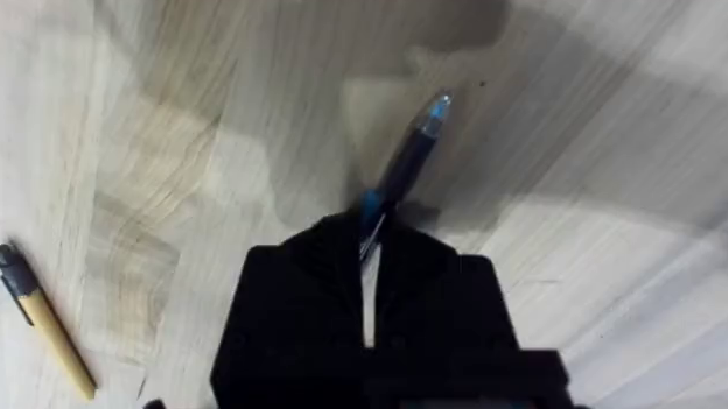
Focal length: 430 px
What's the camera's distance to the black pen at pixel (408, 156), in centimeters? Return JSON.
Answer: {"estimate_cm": 17.8}
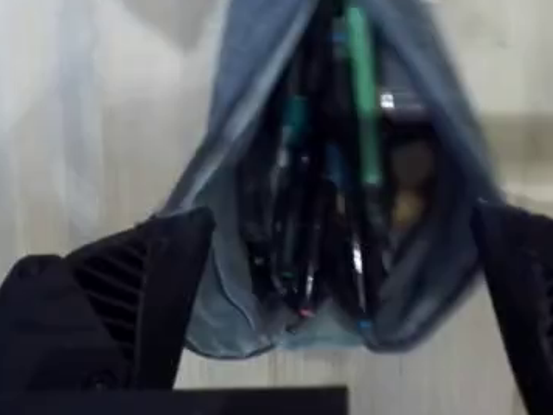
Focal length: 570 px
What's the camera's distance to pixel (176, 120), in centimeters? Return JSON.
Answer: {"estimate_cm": 31.3}
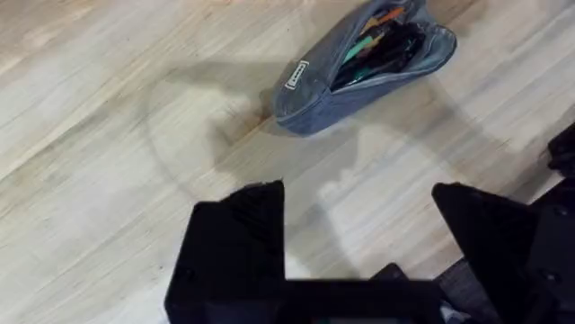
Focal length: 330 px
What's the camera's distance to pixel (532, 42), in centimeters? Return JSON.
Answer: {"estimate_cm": 47.4}
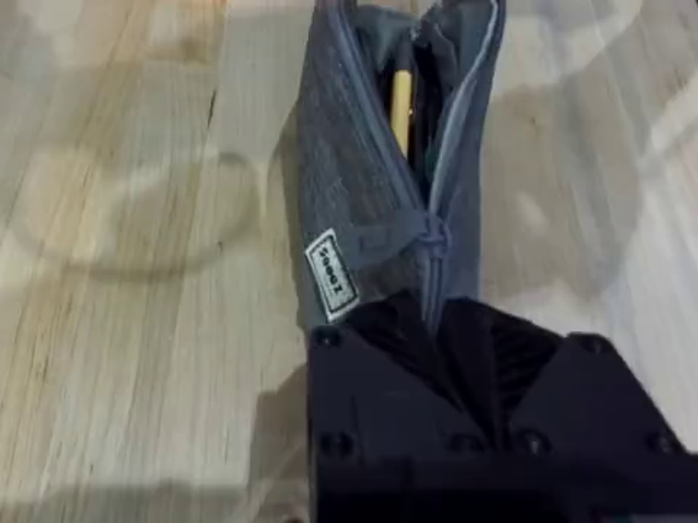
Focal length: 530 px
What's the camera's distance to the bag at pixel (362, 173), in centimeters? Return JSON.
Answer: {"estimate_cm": 21.1}
